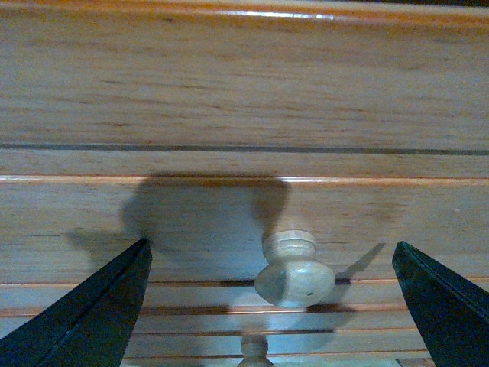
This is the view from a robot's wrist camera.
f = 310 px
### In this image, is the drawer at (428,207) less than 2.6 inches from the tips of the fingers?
yes

